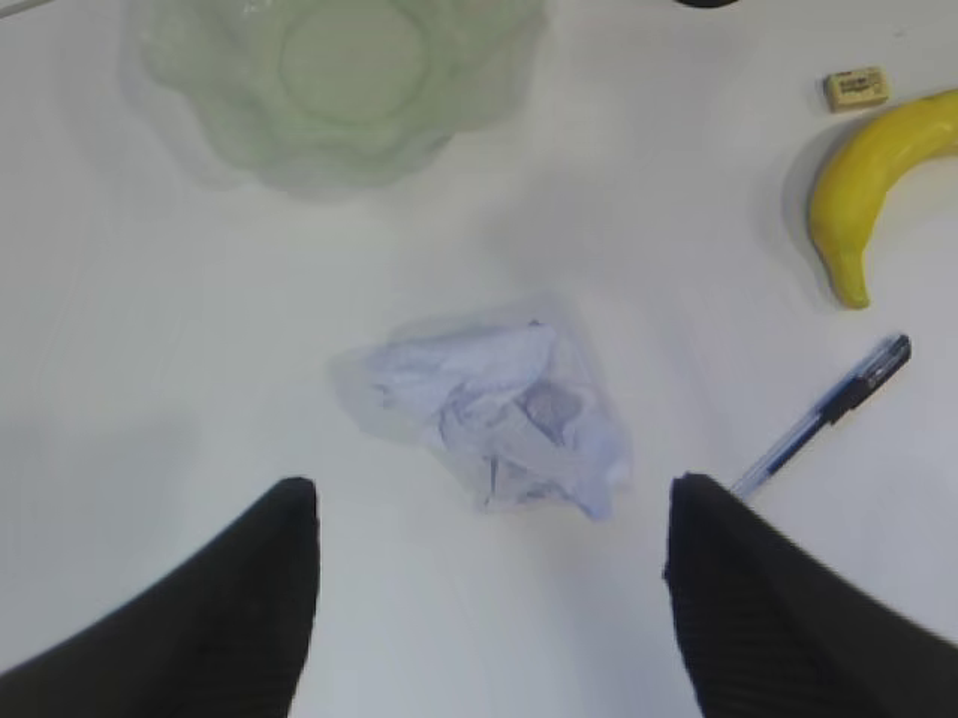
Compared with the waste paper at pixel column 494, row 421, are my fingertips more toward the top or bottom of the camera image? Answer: Bottom.
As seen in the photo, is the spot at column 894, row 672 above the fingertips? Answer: No.
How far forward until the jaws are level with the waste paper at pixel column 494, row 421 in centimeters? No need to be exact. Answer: 20 centimeters.
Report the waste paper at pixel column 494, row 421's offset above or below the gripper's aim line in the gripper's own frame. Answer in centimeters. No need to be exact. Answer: Down by 9 centimeters.
